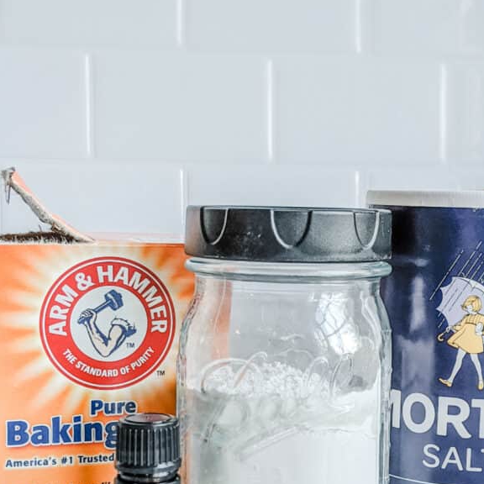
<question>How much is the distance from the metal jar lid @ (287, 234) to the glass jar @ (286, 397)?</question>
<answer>I'd say 6.1 cm.</answer>
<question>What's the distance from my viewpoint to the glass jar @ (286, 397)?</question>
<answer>51.0 cm.</answer>
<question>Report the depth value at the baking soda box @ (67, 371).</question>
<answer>Roughly 54.4 cm.</answer>
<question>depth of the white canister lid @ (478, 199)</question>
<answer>It's about 52.6 cm away.</answer>
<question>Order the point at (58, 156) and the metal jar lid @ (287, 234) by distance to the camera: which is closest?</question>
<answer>The metal jar lid @ (287, 234), it seems.</answer>
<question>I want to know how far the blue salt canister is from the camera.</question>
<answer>Approximately 53.7 cm.</answer>
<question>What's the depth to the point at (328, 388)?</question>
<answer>The point at (328, 388) sits about 51.6 cm away.</answer>
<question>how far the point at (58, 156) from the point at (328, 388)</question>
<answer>About 20.3 cm, straight-line.</answer>
